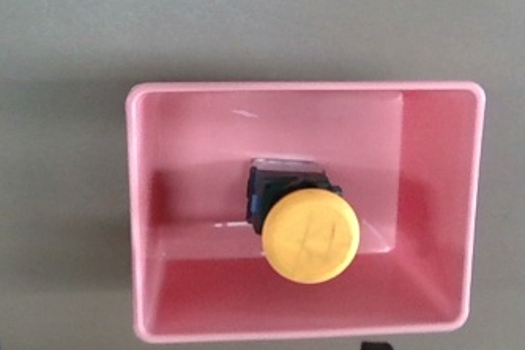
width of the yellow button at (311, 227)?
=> About 38 mm.
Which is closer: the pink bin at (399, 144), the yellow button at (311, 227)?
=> The yellow button.
